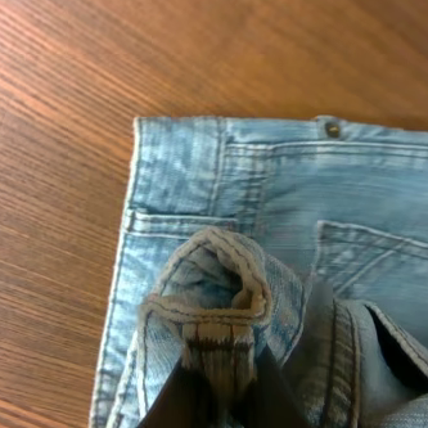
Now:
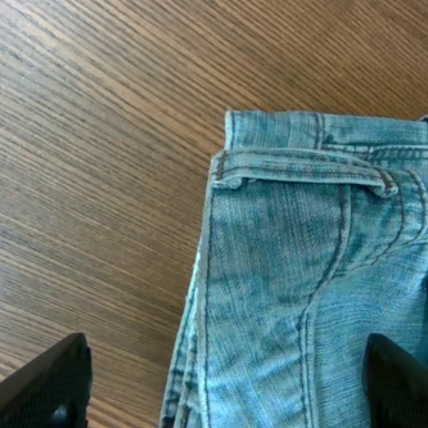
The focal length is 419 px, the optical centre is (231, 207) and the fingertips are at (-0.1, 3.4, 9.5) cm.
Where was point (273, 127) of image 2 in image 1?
[178, 130]
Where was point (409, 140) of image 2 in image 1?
[302, 138]
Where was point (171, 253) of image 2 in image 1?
[92, 256]
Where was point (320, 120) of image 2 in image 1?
[222, 122]
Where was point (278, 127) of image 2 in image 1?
[182, 130]
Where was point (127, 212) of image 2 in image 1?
[45, 219]
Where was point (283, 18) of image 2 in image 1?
[183, 34]
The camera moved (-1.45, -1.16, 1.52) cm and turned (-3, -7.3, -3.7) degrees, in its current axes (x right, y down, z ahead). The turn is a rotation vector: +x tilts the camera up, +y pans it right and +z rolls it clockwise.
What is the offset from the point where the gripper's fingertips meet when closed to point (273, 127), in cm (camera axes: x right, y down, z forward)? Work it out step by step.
Same point in image 1: (178, 130)
Lens distortion: small
Without the rotation = (178, 130) rotated by (3, 7.3, 3.7) degrees = (237, 106)
Parallax in x = 237 - 273 = -36 px
Pixels from centre = 237 - 231 = 6 px
Depth = (focal length * move right - pixels from centre * move ahead) / parallax = (419 * (-1.45) - 6 * 1.52) / (-36) = (-607.55 - 9.12) / (-36) = -616.67 / (-36) = 17.1 cm
Right of the camera = (x - centre x) * depth / focal length = (273 - 231) * 17.1 / 419 = 1.7 cm
Down from the camera = (y - centre y) * depth / focal length = (127 - 207) * 17.1 / 419 = -3.3 cm
Offset = (right, down, depth) - fingertips = (1.7, -3.3, 17.1) - (-0.1, 3.4, 9.5) = (1.8, -6.7, 7.6) cm
Is that point where the fingertips would close? no
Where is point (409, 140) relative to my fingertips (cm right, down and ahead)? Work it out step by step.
Same point in image 1: (302, 138)
Lens distortion: small
Without the rotation = (302, 138) rotated by (3, 7.3, 3.7) degrees = (365, 119)
Parallax in x = 365 - 409 = -44 px
Pixels from centre = 365 - 231 = 134 px
Depth = (focal length * move right - pixels from centre * move ahead) / parallax = (419 * (-1.45) - 134 * 1.52) / (-44) = (-607.55 - 203.68) / (-44) = -811.23 / (-44) = 18.4 cm
Right of the camera = (x - centre x) * depth / focal length = (409 - 231) * 18.4 / 419 = 7.8 cm
Down from the camera = (y - centre y) * depth / focal length = (140 - 207) * 18.4 / 419 = -2.9 cm
Offset = (right, down, depth) - fingertips = (7.8, -2.9, 18.4) - (-0.1, 3.4, 9.5) = (7.9, -6.3, 8.9) cm
Is that point where the fingertips would close? no
